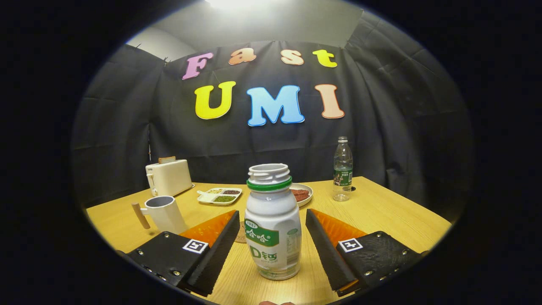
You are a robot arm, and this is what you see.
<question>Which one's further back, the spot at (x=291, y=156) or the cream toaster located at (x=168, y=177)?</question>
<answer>the spot at (x=291, y=156)</answer>
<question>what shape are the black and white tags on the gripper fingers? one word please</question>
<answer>square</answer>
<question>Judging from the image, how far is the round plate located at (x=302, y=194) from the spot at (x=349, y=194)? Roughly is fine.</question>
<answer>16 cm</answer>
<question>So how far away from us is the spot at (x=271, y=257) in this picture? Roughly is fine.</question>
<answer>10 cm</answer>
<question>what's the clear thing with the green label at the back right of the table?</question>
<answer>a plastic bottle</answer>
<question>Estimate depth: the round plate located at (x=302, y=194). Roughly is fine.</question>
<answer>45 cm</answer>
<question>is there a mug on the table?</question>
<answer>yes, on the left side</answer>
